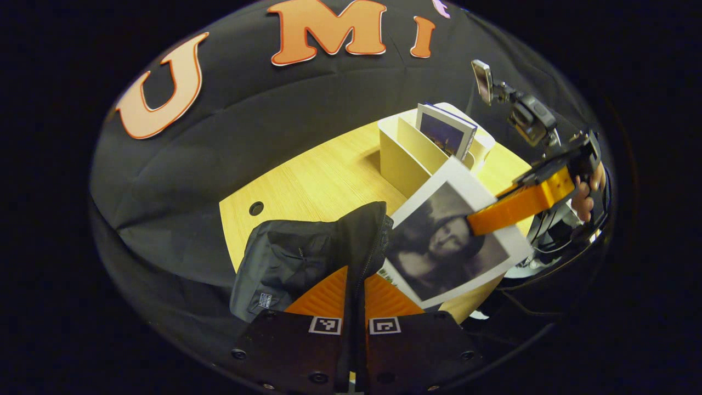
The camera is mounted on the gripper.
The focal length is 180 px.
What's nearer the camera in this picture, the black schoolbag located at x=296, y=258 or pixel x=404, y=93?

The black schoolbag located at x=296, y=258

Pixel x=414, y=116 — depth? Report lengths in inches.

16.7 inches

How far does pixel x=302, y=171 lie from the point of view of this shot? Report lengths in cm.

56.9 centimetres

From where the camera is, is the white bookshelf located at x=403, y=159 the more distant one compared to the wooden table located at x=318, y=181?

No

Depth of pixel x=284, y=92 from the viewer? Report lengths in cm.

37.4 centimetres

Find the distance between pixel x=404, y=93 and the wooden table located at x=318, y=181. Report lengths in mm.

572 millimetres

